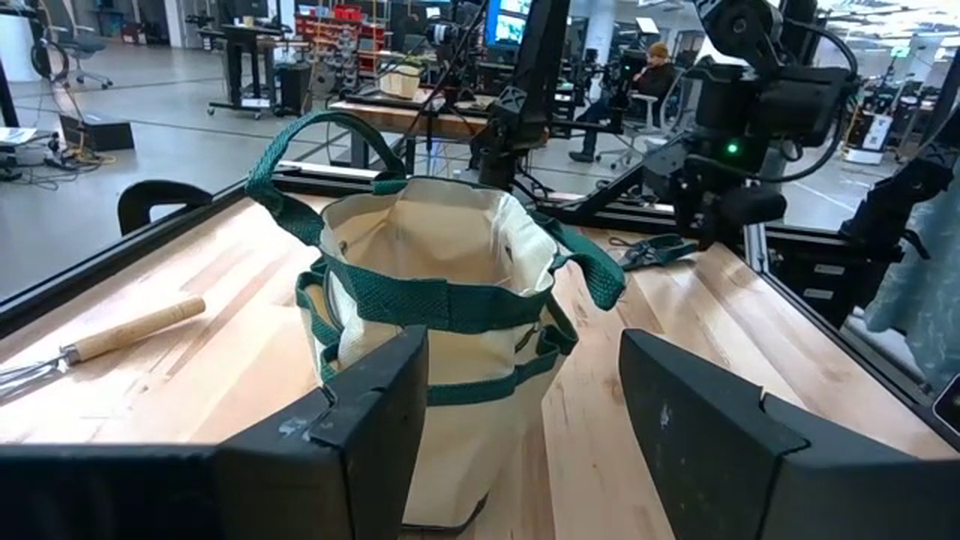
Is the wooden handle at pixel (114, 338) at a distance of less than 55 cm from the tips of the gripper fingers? yes
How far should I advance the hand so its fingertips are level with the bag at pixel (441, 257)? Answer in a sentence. The forward offset of the bag at pixel (441, 257) from the gripper's fingertips along the gripper's axis is 26.5 cm.
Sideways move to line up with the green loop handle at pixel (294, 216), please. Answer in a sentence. I need to move sideways to line up with the green loop handle at pixel (294, 216), and the move is 9.8 cm to the left.
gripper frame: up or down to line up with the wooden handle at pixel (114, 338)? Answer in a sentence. For pointing at the wooden handle at pixel (114, 338), the required vertical shift in the gripper frame is down.
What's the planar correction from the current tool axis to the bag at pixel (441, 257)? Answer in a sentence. In the gripper's frame, pointing the fingers straight at the bag at pixel (441, 257) calls for a shift of 4.4 cm to the left and 6.2 cm down.
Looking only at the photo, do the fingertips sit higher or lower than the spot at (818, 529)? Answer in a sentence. In the photo, the fingertips appear higher than the spot at (818, 529).
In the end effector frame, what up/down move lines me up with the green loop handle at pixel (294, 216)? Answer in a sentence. In the end effector frame, the vertical misalignment between the approach axis and the green loop handle at pixel (294, 216) is 0.4 cm up.
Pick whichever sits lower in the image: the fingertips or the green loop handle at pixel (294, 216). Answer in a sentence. In the image, the fingertips appear lower than the green loop handle at pixel (294, 216).
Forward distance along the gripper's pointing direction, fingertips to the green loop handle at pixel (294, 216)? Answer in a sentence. Measured along the approach axis, the fingertips are short of the green loop handle at pixel (294, 216) by 12.3 cm.
